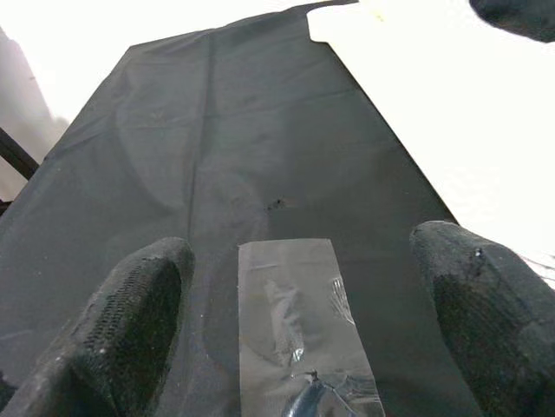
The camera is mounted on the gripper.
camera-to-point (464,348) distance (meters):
0.08
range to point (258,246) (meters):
0.23
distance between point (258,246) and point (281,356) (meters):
0.08
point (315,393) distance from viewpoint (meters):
0.16
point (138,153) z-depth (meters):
0.35
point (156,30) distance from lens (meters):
0.67
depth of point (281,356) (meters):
0.18
